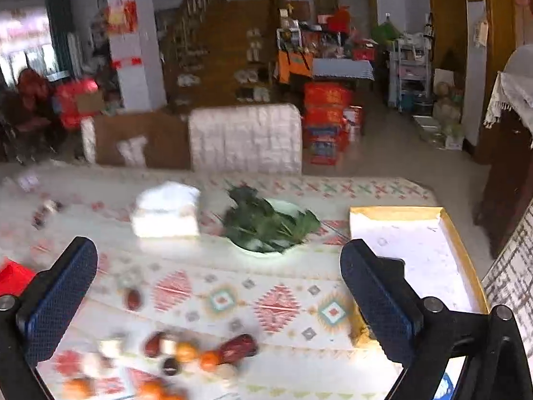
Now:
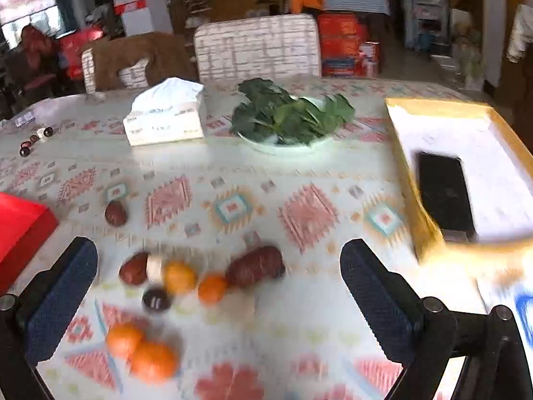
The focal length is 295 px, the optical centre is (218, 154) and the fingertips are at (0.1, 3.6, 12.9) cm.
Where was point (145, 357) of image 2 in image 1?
out of view
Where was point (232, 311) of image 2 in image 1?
[222, 376]
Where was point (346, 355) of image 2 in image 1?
out of view
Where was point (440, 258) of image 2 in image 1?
[370, 343]
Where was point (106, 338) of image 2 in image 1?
[135, 393]
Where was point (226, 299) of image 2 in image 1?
[218, 368]
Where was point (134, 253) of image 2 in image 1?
[151, 333]
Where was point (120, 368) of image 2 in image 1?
out of view
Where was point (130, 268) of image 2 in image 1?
[151, 346]
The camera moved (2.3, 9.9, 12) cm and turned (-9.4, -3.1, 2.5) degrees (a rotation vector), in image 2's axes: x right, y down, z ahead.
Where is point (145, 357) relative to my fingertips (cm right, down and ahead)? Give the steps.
Same point in image 1: out of view, so can't triangulate
Depth ≈ 18.3 cm
Right of the camera ≈ -5.6 cm
Down from the camera ≈ 15.6 cm
Offset = (right, down, depth) - fingertips = (-5.6, 15.6, 18.3) - (0.1, 3.6, 12.9) = (-5.7, 12.0, 5.4) cm
Between the fingers? no
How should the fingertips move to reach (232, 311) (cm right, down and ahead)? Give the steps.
Same point in image 1: (222, 376)
Lens distortion: too large to triangulate
Depth ≈ 20.6 cm
Right of the camera ≈ 1.1 cm
Down from the camera ≈ 12.2 cm
Offset = (right, down, depth) - fingertips = (1.1, 12.2, 20.6) - (0.1, 3.6, 12.9) = (1.0, 8.6, 7.7) cm
Between the fingers? no
